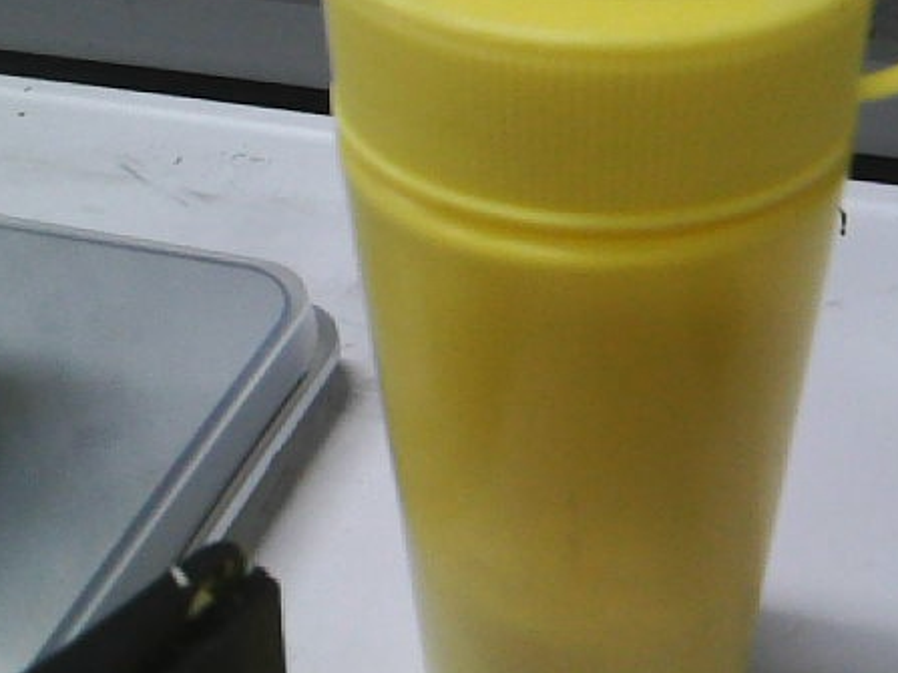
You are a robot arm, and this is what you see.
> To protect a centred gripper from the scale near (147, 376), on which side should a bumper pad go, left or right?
left
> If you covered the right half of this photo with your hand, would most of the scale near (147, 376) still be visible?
yes
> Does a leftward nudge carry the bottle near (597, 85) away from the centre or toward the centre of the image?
toward the centre
